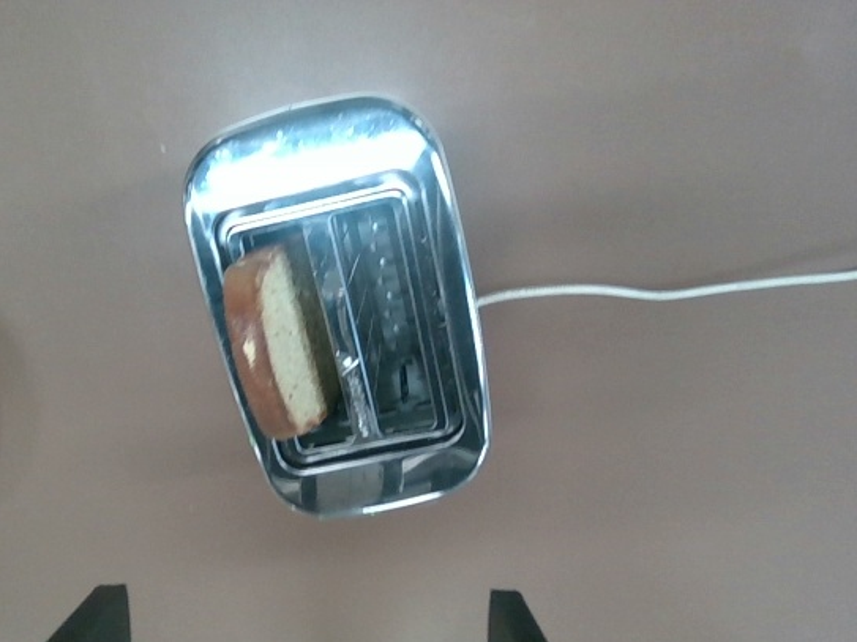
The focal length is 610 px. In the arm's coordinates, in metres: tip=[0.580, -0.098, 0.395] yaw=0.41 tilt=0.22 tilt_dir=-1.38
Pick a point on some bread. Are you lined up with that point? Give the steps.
Bread: at (280, 346)
Going straight down, the gripper lands at: (350, 363)
Gap right in the picture ≈ -0.035 m
Gap up in the picture ≈ 0.022 m
Picture right, in the arm's axes = (cos(yaw), sin(yaw)) = (cos(0.41), sin(0.41)) = (0.917, 0.399)
Picture up, in the arm's axes = (-sin(yaw), cos(yaw)) = (-0.399, 0.917)
Move = gap right · picture right + gap up · picture up = -0.035 · (0.917, 0.399) + 0.022 · (-0.399, 0.917) = (-0.041, 0.006) m
Target = tip + move = (0.580, -0.098) + (-0.041, 0.006) = (0.539, -0.092) m
Length of the move = √((-0.041)² + 0.006²) = 0.041 m
Lined up (within 0.02 m)? 0.041 ≥ 0.02, so no
